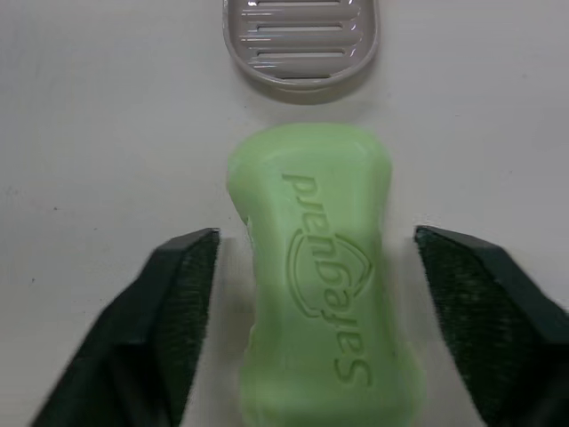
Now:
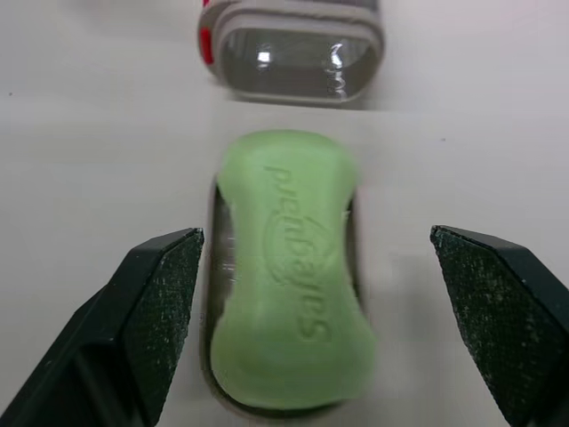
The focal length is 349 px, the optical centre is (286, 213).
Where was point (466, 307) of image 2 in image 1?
on the gripper
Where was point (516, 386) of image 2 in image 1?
on the gripper
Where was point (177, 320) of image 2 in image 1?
on the gripper
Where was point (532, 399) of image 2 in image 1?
on the gripper
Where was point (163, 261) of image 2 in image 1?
on the gripper
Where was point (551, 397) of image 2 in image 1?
on the gripper
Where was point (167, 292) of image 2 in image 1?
on the gripper
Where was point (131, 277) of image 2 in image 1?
on the gripper
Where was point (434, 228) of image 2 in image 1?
on the gripper
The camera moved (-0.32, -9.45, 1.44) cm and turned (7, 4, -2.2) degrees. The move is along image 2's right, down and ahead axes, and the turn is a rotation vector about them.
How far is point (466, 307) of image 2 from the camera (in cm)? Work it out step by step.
Same point in image 1: it moves with the camera, so can't triangulate
Estimated depth ~ 8.3 cm
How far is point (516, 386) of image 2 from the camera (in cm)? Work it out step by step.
Same point in image 1: it moves with the camera, so can't triangulate
Estimated depth ~ 6.6 cm
